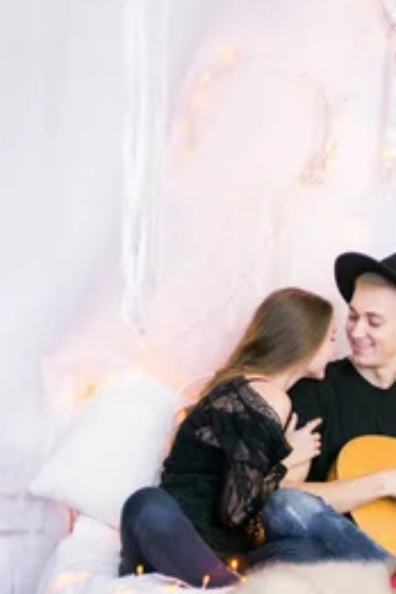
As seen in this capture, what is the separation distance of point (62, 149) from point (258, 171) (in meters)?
0.54

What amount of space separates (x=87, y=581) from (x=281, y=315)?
81cm

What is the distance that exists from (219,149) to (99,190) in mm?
353

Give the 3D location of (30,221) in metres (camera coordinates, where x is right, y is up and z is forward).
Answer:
(-0.43, 0.19, 3.80)

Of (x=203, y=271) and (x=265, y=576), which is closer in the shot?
(x=265, y=576)

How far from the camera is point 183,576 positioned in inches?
120

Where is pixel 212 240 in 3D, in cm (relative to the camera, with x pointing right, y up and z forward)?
(4, 15, 395)

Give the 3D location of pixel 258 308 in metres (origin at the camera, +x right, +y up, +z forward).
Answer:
(0.15, -0.03, 3.70)

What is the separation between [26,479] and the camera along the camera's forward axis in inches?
149

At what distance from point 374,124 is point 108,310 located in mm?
913

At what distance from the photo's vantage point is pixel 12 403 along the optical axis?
378cm

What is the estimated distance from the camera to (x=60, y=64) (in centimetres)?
382

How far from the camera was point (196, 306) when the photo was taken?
12.9 ft

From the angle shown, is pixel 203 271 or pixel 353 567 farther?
pixel 203 271

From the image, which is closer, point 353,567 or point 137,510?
point 353,567

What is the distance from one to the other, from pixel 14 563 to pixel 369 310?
3.66 ft

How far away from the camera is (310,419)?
12.1ft

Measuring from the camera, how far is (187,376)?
3924 mm

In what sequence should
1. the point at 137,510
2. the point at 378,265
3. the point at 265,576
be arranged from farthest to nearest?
the point at 378,265 > the point at 137,510 > the point at 265,576

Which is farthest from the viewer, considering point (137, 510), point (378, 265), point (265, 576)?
point (378, 265)

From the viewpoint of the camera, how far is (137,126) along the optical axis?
387 cm

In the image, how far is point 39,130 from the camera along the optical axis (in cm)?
381

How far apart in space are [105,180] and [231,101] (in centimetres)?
41
